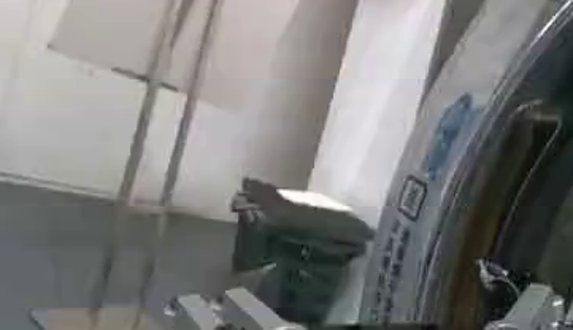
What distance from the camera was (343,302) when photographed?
1.687m

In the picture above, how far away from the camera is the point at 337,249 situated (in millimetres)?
1621

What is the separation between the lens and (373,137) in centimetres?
174.4

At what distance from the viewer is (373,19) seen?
1.921 metres

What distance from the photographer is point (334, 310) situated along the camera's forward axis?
5.517ft

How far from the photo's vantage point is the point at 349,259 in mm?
1658

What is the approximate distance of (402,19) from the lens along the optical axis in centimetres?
175.3

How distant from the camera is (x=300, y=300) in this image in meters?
1.627
